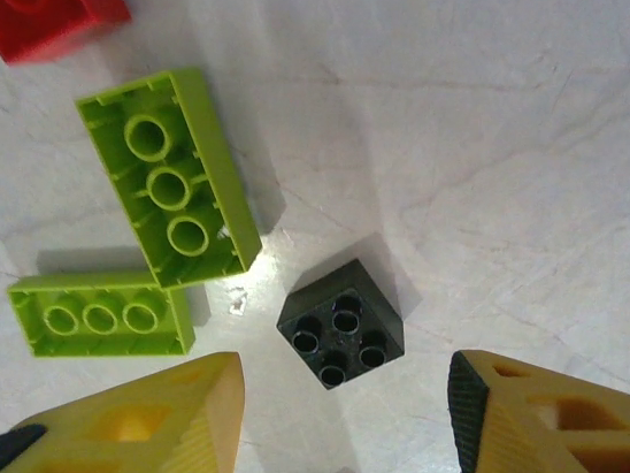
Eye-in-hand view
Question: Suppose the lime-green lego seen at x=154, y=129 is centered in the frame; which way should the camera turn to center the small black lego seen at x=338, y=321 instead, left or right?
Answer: right

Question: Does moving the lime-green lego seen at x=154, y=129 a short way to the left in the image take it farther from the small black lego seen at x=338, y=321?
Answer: yes

